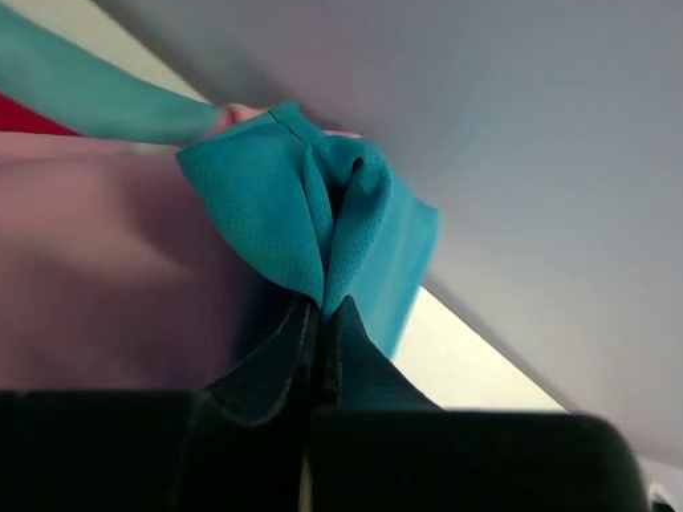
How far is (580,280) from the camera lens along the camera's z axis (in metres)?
0.35

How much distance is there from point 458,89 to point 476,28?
37 millimetres

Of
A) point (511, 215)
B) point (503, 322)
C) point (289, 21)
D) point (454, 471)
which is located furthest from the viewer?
point (503, 322)

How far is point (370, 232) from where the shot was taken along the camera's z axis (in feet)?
0.48

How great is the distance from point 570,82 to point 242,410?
7.07 inches

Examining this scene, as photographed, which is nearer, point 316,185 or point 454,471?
point 454,471

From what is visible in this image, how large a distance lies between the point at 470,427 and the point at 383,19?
0.20 metres

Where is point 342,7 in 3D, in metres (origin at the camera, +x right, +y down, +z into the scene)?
(0.001, -0.100, 0.205)

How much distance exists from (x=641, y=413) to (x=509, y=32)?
61.2cm

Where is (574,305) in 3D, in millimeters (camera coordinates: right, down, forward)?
(180, 38, 397)

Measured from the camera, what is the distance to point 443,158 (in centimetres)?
27.9

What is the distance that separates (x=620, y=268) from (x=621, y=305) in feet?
0.20

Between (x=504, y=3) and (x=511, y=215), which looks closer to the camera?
(x=504, y=3)

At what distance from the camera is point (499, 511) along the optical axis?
0.03 meters

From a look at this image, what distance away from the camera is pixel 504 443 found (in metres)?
0.03

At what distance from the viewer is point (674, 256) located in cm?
27.4

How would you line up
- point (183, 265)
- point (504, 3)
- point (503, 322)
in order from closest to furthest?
1. point (504, 3)
2. point (183, 265)
3. point (503, 322)

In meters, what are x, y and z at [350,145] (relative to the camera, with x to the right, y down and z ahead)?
(0.003, -0.033, 0.154)

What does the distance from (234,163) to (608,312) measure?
0.34 metres

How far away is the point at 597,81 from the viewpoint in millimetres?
187

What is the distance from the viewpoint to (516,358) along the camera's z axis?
0.62 m

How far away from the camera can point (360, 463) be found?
31mm

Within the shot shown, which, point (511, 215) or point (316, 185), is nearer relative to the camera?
point (316, 185)
